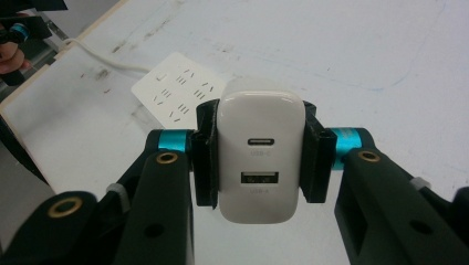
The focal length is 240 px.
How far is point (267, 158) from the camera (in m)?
0.10
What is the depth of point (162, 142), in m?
0.09
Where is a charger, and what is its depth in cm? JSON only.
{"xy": [262, 156], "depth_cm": 9.6}
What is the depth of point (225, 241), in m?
0.22
